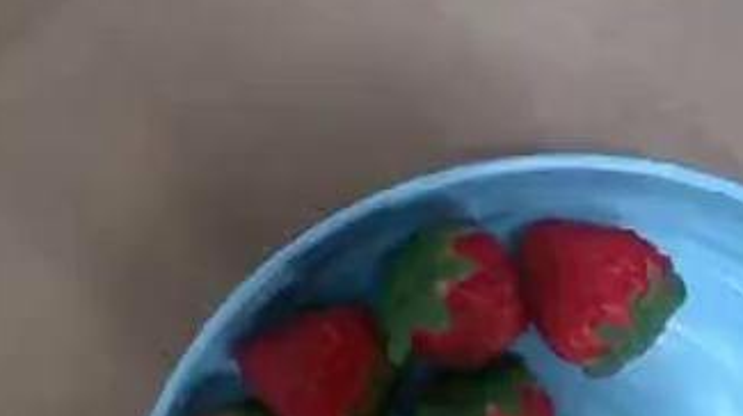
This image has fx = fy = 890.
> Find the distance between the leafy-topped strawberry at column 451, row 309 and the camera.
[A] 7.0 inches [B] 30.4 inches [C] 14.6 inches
A
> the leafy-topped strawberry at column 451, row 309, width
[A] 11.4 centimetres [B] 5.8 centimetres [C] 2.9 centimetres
C
